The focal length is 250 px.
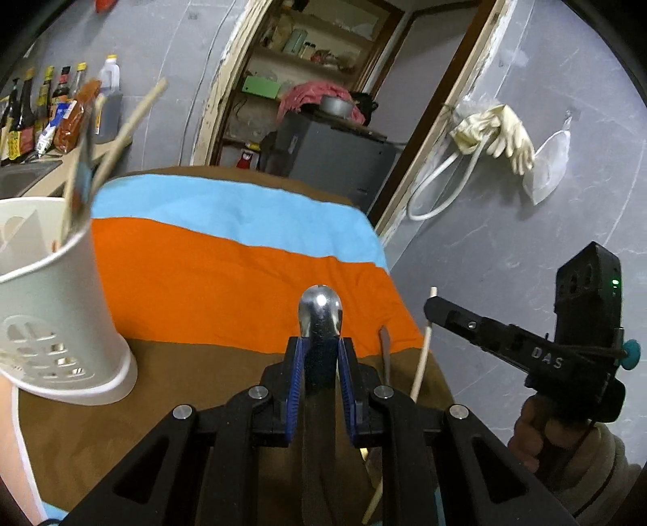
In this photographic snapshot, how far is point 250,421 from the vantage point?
63 mm

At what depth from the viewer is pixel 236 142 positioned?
1.616m

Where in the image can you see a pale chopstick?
(423, 352)

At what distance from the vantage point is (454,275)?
759 mm

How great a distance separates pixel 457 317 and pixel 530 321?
58.6 centimetres

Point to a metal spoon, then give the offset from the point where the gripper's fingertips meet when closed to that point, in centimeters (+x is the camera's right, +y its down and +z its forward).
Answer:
(320, 314), offset (0.1, -1.9, -0.9)

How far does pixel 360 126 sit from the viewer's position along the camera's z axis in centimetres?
112.4

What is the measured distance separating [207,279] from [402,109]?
145.0cm

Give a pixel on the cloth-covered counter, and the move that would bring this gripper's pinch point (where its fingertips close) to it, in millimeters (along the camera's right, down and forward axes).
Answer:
(227, 275), offset (-98, -42, 123)

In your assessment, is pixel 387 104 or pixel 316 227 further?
pixel 387 104

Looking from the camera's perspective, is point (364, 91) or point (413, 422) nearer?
point (413, 422)

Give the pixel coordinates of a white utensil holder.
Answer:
[61, 320]

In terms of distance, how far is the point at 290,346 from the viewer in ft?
0.354

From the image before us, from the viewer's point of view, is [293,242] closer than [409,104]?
Yes

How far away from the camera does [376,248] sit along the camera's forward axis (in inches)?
16.56

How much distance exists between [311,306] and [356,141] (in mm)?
1119

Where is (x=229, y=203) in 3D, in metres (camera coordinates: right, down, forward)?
(-0.135, -0.118, 0.342)

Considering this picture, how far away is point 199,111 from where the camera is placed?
0.497 meters

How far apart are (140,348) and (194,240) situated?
14.7 centimetres

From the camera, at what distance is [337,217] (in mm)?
435

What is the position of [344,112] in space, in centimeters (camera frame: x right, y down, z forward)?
(13.8, -93.4, 113.9)
